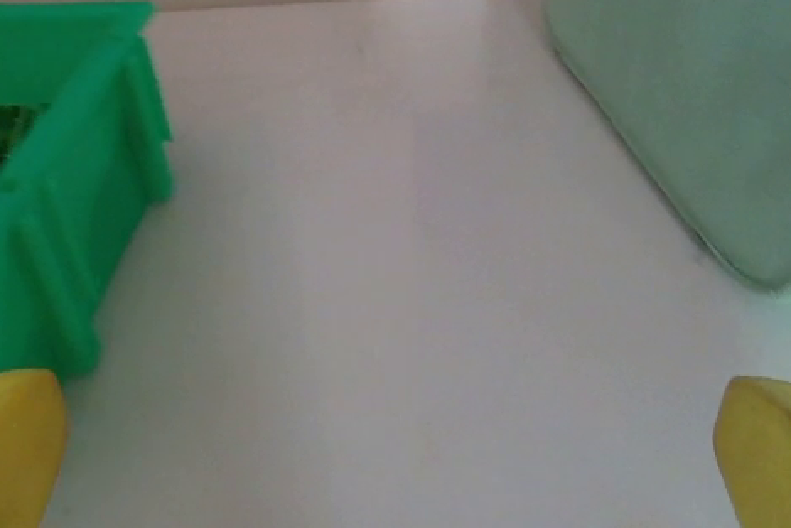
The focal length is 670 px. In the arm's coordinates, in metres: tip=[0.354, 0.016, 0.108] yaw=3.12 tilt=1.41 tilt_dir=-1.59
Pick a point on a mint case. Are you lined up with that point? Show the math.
Mint case: pixel (722, 19)
Where the gripper would land, going straight down: below the image
Offset right in the image ≈ 0.118 m
Offset up in the image ≈ 0.167 m
Image right, in the arm's axes = (cos(yaw), sin(yaw)) = (cos(3.12), sin(3.12)) = (-1.000, 0.022)
Image up, in the arm's axes = (-sin(yaw), cos(yaw)) = (-0.022, -1.000)
Move = offset right × image right + offset up × image up = 0.118 × (-1.000, 0.022) + 0.167 × (-0.022, -1.000) = (-0.122, -0.164) m
Goal = tip + move = (0.354, 0.016) + (-0.122, -0.164) = (0.232, -0.148) m
Distance to move = √((-0.122)² + (-0.164)²) = 0.204 m
Lined up (within 0.02 m)? 0.204 ≥ 0.02, so no
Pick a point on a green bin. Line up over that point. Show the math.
Green bin: pixel (63, 221)
Where the gripper would land, going straight down: below the image
Offset right in the image ≈ -0.095 m
Offset up in the image ≈ 0.089 m
Image right, in the arm's axes = (cos(yaw), sin(yaw)) = (cos(3.12), sin(3.12)) = (-1.000, 0.022)
Image up, in the arm's axes = (-sin(yaw), cos(yaw)) = (-0.022, -1.000)
Move = offset right × image right + offset up × image up = -0.095 × (-1.000, 0.022) + 0.089 × (-0.022, -1.000) = (0.093, -0.091) m
Goal = tip + move = (0.354, 0.016) + (0.093, -0.091) = (0.447, -0.075) m
Distance to move = √(0.093² + (-0.091)²) = 0.130 m
Already lined up (within 0.02 m)? 0.130 ≥ 0.02, so no
